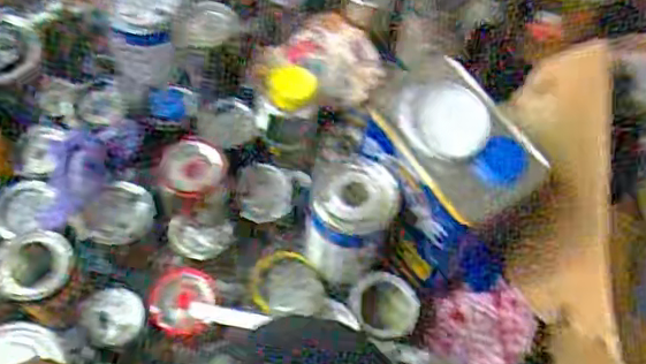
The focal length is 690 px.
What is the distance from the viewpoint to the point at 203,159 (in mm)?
734

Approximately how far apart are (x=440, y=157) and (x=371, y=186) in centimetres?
7.8

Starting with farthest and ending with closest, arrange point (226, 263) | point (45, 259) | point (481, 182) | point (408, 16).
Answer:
point (408, 16)
point (226, 263)
point (45, 259)
point (481, 182)

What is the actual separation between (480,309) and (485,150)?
0.220m

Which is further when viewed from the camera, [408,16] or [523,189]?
[408,16]

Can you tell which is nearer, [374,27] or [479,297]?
[479,297]

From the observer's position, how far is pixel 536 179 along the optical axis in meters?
0.641

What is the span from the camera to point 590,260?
2.266 feet

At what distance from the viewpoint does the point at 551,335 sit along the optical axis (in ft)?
2.333

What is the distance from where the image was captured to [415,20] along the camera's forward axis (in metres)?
0.840

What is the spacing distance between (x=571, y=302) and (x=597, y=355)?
6.1 cm

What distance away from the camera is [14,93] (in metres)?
0.801

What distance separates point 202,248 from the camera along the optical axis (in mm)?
766

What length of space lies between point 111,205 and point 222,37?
0.798ft

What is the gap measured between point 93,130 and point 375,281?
366 millimetres

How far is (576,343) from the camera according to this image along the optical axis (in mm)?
681

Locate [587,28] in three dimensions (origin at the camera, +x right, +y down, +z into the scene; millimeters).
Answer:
(293, -170, 766)

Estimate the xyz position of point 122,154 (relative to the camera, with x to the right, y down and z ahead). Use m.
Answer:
(-0.234, -0.032, 0.808)

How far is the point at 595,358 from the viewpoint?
65.8 cm

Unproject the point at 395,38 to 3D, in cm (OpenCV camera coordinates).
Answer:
(9.1, -18.0, 87.0)

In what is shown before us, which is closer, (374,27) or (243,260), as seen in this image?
(243,260)

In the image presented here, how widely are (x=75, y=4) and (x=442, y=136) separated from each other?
495mm

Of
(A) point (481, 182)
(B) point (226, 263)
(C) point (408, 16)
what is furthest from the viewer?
(C) point (408, 16)
